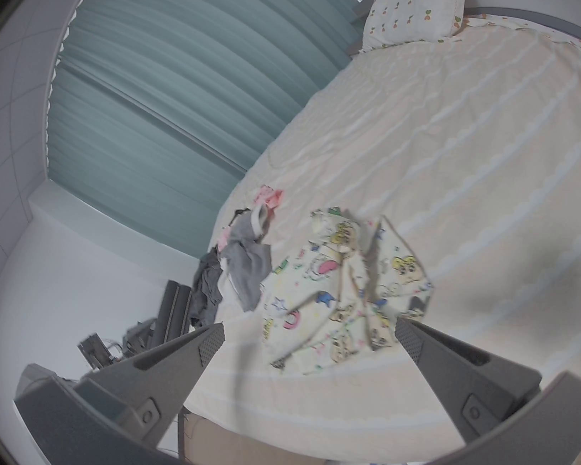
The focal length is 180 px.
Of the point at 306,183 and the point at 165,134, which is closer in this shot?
the point at 306,183

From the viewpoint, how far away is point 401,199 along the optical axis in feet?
0.836

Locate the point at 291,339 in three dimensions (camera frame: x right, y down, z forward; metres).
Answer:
(-0.001, 0.171, 0.271)

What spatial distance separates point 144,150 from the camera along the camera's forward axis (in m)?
1.416

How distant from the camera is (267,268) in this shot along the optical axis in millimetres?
475

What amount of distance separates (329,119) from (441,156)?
1.668 feet

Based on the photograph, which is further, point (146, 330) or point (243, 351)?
point (146, 330)

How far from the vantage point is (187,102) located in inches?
46.75

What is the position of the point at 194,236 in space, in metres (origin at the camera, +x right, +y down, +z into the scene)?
(-1.259, 0.051, 2.287)

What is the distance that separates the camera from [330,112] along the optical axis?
2.127ft

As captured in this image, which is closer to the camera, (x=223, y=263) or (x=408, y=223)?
(x=408, y=223)

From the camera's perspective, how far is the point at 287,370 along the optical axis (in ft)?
0.930

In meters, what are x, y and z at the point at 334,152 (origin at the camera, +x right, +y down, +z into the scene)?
(0.119, -0.220, 0.473)

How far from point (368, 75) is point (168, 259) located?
9.300ft

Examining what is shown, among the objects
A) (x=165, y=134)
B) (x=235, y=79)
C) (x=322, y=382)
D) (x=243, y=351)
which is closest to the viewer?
(x=322, y=382)

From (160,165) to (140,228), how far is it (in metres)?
1.086

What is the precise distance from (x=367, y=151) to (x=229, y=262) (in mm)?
481

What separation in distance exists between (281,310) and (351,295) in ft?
0.369

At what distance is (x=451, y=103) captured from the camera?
22.4 cm

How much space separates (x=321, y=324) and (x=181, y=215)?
224.8cm

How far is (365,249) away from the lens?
257 millimetres

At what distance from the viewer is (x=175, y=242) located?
2.324 metres

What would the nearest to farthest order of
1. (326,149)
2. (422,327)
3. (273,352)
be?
(422,327) → (273,352) → (326,149)
